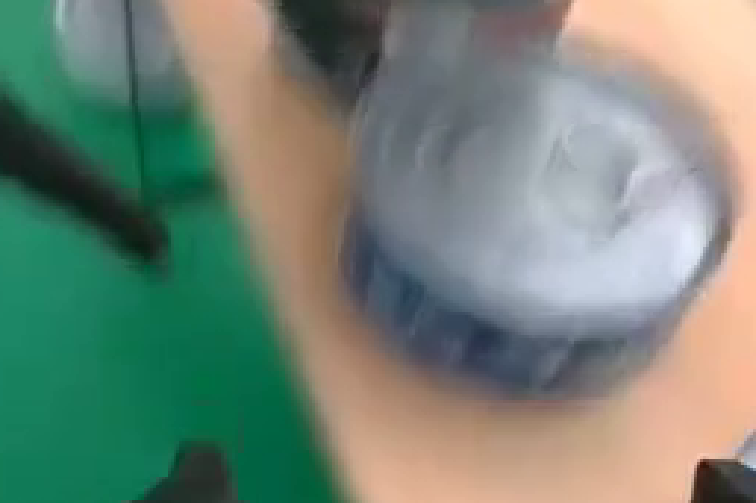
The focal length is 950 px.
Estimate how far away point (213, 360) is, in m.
0.39
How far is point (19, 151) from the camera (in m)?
0.14
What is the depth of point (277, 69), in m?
0.27
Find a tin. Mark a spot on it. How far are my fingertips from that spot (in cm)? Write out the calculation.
Where the fingertips would meet: at (483, 490), depth ≈ 10.9 cm
Tin: at (539, 225), depth ≈ 19.8 cm
Forward = object depth − fingertip depth = 19.8 − 10.9 = 8.9 cm
Right of the fingertips ≈ 2.0 cm
Down from the fingertips ≈ -4.0 cm
Straight-line distance = √(forward² + right² + down²) = √(8.9² + 2.0² + (-4.0)²) = 10.0 cm
